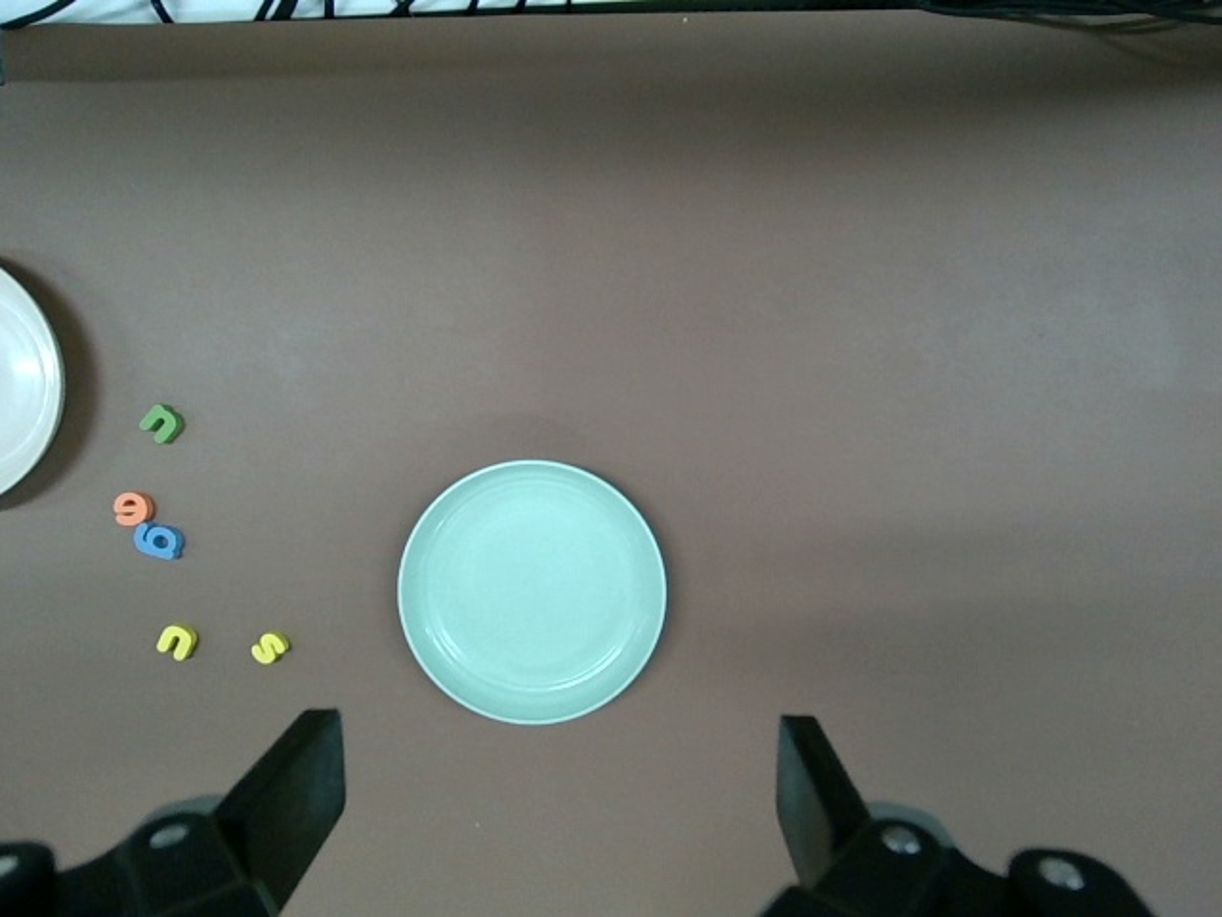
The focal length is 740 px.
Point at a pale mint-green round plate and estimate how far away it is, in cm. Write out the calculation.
Pixel: (531, 577)
Endpoints: (400, 592), (665, 592)
Apparent span = 665 - 400 = 265 px
Real span ≈ 19.8 cm
Distance from the camera = focal length * real span / apparent span = 740 * 19.8 / 265 = 55.3 cm
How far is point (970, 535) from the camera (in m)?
0.571
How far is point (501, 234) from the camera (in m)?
0.556
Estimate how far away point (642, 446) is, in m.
0.566
